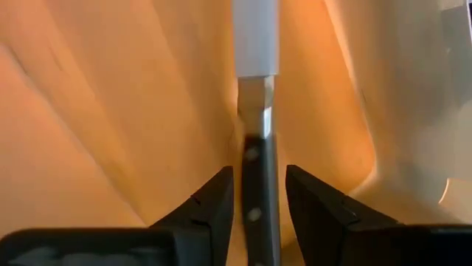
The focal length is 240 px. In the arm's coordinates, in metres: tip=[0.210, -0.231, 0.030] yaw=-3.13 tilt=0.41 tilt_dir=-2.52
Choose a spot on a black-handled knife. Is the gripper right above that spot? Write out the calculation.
Black-handled knife: at (257, 177)
Spot straight below the gripper: (256, 169)
Offset right in the picture ~ 0.001 m
Offset up in the picture ~ -0.005 m
Picture right, in the arm's axes = (cos(yaw), sin(yaw)) = (cos(-3.13), sin(-3.13)) = (-1.000, -0.012)
Picture up, in the arm's axes = (-sin(yaw), cos(yaw)) = (0.012, -1.000)
Move = offset right * picture right + offset up * picture up = 0.001 * (-1.000, -0.012) + (-0.005) * (0.012, -1.000) = (-0.001, 0.005) m
Goal = tip + move = (0.210, -0.231) + (-0.001, 0.005) = (0.209, -0.226) m
Distance to move = sqrt((-0.001)**2 + 0.005**2) = 0.005 m
Lined up (within 0.02 m)? 0.005 < 0.02, so yes
